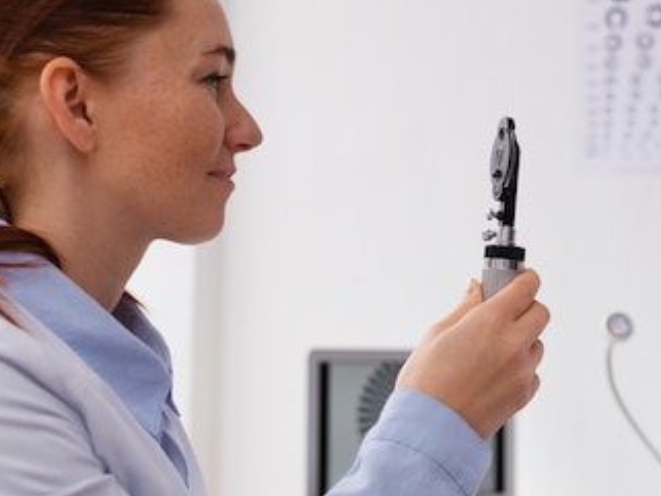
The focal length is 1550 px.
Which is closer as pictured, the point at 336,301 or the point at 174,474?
the point at 174,474

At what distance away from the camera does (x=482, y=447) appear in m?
1.15

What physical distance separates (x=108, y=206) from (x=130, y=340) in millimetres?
105

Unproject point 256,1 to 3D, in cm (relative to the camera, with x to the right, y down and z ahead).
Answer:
(-14, -47, 296)

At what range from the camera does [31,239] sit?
3.83ft

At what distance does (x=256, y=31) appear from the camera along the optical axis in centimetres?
296

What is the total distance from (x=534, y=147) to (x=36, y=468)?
179 centimetres

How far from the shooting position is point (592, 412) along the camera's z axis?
8.67 ft

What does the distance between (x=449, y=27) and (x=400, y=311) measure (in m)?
0.52

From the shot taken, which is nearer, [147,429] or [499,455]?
[147,429]

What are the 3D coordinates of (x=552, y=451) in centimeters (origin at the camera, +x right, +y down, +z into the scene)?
(38, 35, 267)

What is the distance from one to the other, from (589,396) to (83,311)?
5.35 ft

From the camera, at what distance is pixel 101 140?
1.19 meters

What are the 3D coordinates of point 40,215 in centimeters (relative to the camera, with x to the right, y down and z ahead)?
(-22, -3, 120)

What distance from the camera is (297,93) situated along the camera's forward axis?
291 centimetres

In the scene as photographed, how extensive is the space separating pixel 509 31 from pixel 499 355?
1634mm

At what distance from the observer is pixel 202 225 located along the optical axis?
1.24 m

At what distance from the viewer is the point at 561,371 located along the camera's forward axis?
105 inches

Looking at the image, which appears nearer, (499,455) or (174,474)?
(174,474)

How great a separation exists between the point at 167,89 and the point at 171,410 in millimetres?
266

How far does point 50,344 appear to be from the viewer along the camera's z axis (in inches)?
42.7
